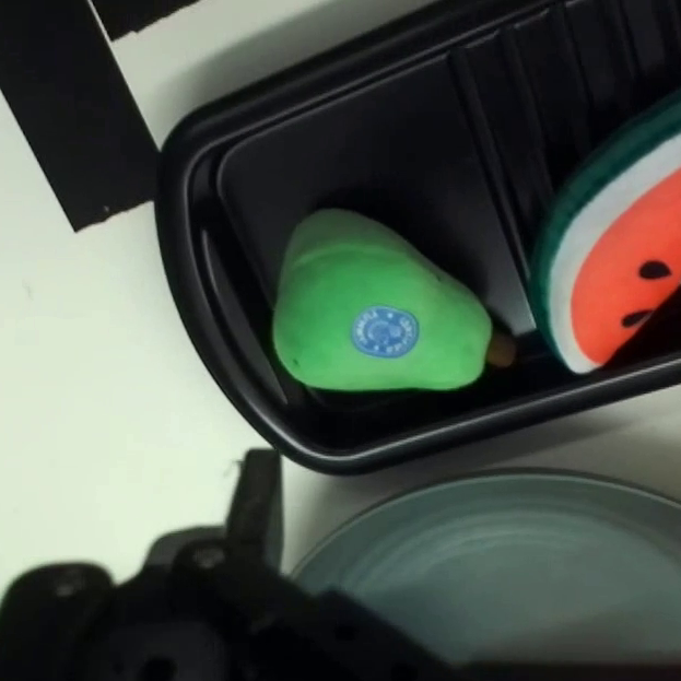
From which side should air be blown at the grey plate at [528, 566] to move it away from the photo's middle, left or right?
Left

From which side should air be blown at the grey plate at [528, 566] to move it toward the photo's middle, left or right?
Right

